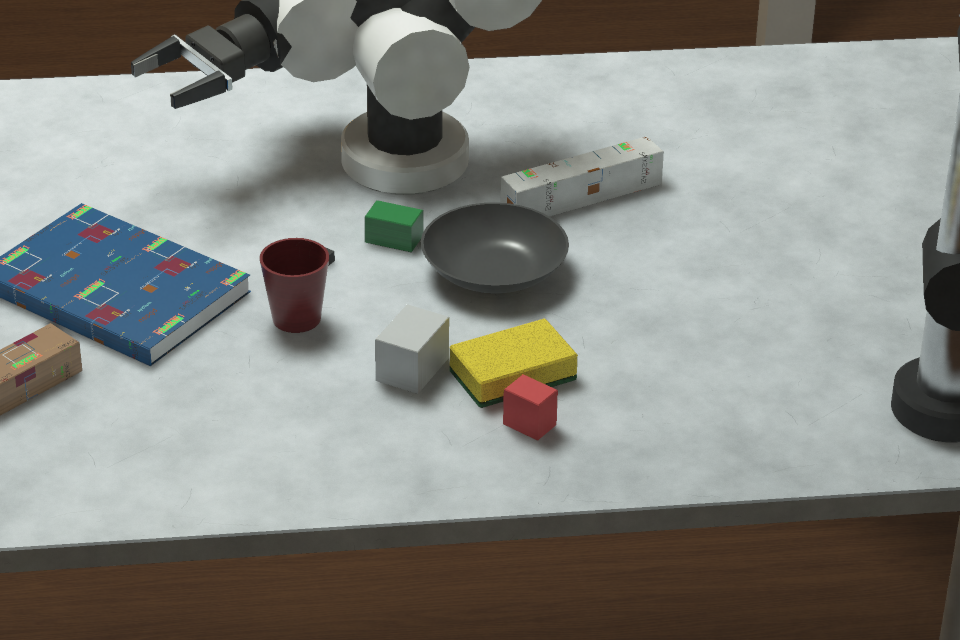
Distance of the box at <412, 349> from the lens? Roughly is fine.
The range from the camera to the box at <412, 349> is 241 cm.
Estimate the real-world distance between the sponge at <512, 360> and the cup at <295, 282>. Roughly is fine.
The distance separating the sponge at <512, 360> and the cup at <295, 282> is roughly 23 cm.
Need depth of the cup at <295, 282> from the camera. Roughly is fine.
Judging by eye, the cup at <295, 282> is 247 cm from the camera.
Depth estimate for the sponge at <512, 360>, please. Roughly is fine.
The sponge at <512, 360> lies at roughly 243 cm from the camera.
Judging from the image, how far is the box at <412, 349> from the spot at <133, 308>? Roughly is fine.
In the real scene, the box at <412, 349> and the spot at <133, 308> are separated by 31 cm, point to point.
